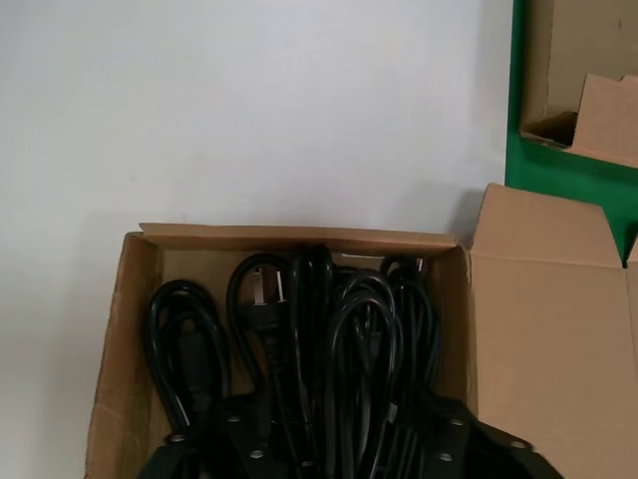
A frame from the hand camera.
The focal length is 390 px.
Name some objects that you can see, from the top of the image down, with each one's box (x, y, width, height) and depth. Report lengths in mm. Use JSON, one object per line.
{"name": "brown cardboard box", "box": [520, 0, 118, 168], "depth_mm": 320}
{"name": "brown cardboard box", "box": [86, 186, 552, 293], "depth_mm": 251}
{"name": "black power cable", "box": [288, 246, 46, 218], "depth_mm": 233}
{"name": "black power cable", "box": [226, 253, 77, 225], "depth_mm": 235}
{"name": "black power cable", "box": [380, 256, 60, 223], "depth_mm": 236}
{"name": "black power cable", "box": [323, 269, 80, 210], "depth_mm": 212}
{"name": "black power cable", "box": [144, 280, 86, 152], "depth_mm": 232}

